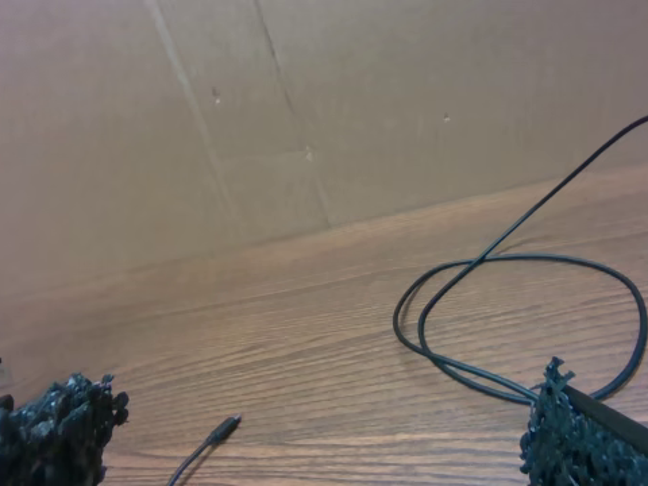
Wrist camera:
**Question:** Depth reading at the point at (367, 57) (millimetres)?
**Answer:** It's about 547 millimetres away.

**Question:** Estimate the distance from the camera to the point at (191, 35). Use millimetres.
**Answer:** Depth: 575 millimetres.

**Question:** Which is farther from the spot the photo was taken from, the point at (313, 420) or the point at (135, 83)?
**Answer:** The point at (135, 83) is the farther one.

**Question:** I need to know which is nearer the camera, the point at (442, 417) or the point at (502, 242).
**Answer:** Closer: the point at (442, 417)

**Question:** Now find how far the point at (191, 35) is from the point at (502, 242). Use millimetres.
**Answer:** Approximately 472 millimetres.

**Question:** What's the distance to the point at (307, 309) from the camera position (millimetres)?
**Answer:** About 482 millimetres.

